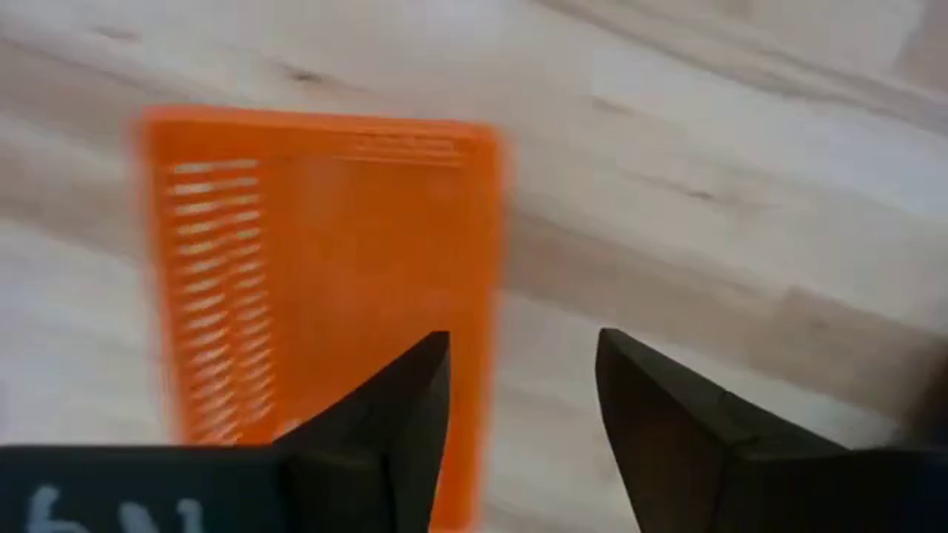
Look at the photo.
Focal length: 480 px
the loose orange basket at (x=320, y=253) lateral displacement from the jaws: left by 7.8cm
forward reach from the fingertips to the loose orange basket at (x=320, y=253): 10.1cm
